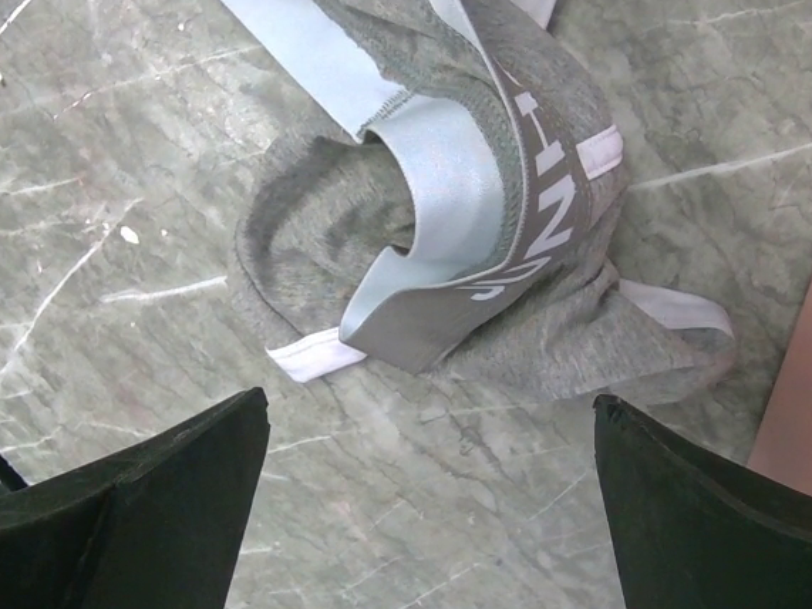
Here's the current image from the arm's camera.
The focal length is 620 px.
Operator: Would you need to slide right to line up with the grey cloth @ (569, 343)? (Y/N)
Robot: Y
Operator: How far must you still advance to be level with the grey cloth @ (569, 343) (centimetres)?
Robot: 3.3
